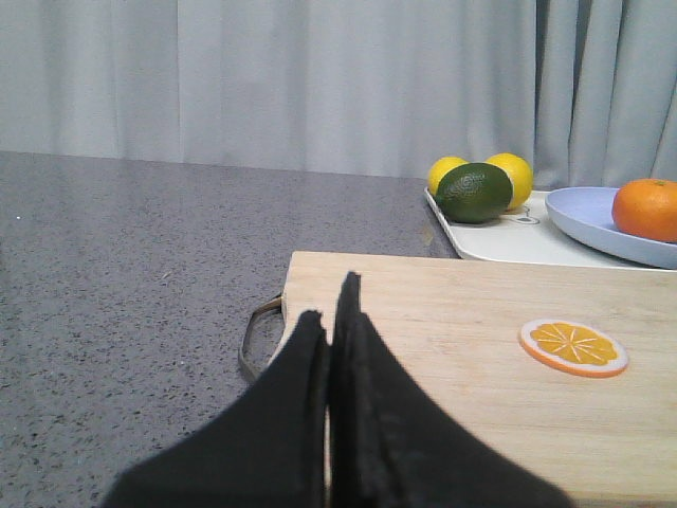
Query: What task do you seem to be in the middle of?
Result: I seem to be handling or sorting pieces of fruit, with a citrus slice on the board in front of me.
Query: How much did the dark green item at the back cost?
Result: I can't tell its price from a photo.
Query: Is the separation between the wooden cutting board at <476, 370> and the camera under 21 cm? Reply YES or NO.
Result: NO
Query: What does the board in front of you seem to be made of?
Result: Light-coloured wood.
